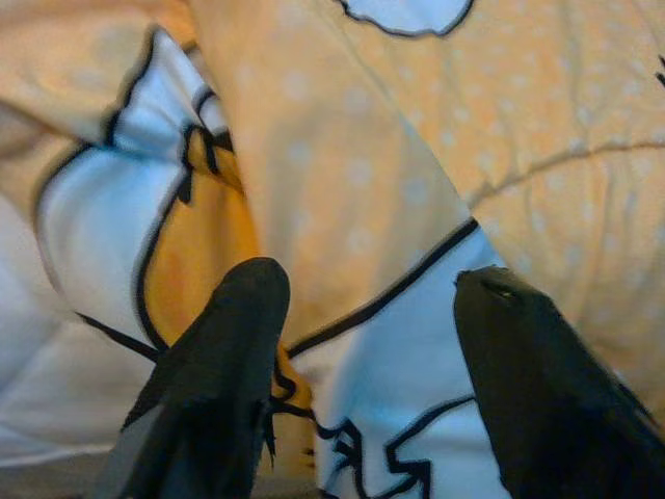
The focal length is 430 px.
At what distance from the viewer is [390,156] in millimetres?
168

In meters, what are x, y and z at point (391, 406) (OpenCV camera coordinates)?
(0.023, 0.067, 0.182)

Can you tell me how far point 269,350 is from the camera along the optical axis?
0.085 m

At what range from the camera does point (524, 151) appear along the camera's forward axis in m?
0.236

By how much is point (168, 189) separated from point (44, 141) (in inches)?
2.21

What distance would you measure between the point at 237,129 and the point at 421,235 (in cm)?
8.8

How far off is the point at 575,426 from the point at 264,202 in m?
0.136

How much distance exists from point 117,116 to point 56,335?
0.116 m

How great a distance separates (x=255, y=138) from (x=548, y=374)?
0.142 meters

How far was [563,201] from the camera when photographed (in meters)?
0.227

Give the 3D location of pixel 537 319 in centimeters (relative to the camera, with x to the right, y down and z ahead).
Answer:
(3.5, 1.2, 7.3)

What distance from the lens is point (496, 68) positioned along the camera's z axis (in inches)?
10.68

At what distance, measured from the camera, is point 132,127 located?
0.617 feet

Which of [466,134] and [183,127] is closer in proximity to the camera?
[183,127]

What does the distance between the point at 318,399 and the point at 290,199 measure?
0.286 feet

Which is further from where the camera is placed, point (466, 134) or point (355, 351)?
point (466, 134)

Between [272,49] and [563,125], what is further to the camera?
[563,125]

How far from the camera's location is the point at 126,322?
187mm

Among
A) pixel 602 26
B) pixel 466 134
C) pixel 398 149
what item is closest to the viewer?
pixel 398 149

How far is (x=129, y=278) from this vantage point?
0.187 meters

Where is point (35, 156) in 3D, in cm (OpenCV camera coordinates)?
(-13.3, -4.2, 18.5)

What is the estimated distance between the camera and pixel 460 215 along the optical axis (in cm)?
17.6

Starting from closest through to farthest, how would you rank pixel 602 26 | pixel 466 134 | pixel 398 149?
pixel 398 149 → pixel 466 134 → pixel 602 26
